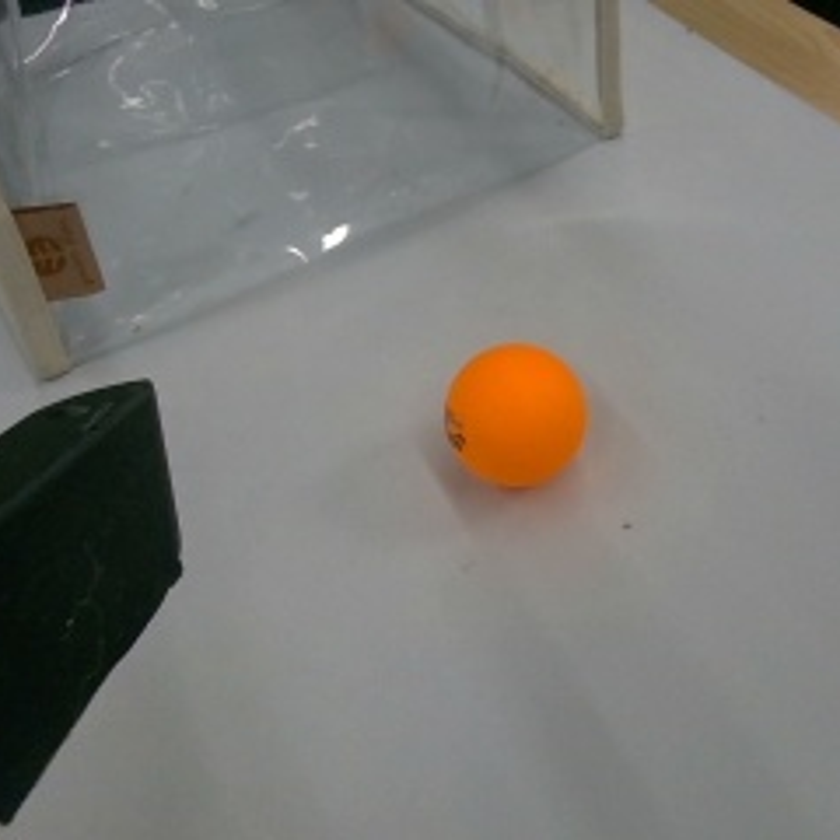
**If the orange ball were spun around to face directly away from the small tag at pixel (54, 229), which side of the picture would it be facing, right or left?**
right

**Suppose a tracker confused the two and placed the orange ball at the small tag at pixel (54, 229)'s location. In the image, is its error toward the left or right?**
left

